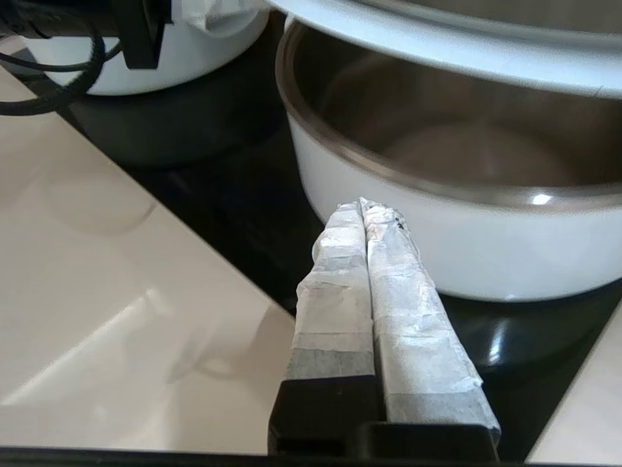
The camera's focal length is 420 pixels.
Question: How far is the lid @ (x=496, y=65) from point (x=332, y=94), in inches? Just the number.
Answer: 9.1

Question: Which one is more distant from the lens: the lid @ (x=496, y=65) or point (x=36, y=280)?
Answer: point (x=36, y=280)

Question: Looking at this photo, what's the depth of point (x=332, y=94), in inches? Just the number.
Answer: 15.2

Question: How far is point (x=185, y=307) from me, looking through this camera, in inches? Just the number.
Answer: 12.2

